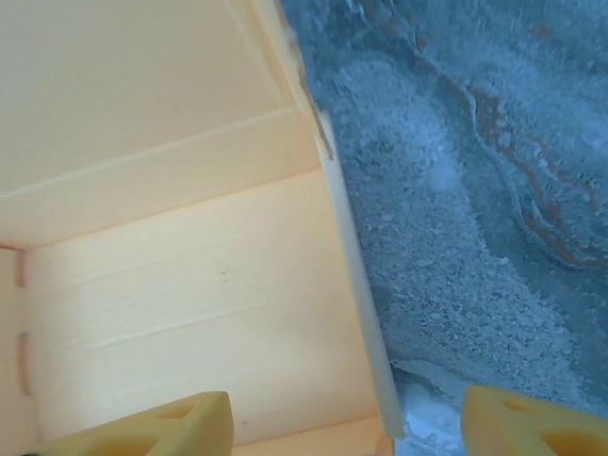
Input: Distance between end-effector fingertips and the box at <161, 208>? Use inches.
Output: 5 inches
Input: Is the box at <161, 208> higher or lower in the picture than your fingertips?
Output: higher
